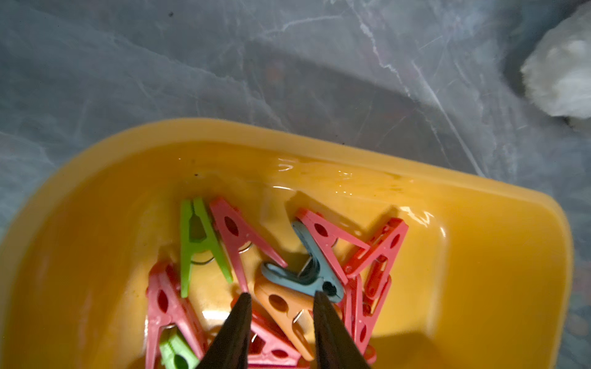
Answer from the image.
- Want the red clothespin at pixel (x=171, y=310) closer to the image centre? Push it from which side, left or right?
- left
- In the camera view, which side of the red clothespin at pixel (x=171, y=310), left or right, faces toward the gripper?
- right
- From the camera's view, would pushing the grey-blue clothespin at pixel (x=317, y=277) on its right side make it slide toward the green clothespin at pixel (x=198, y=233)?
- yes
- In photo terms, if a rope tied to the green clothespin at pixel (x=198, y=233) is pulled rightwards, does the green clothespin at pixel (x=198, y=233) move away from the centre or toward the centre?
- toward the centre
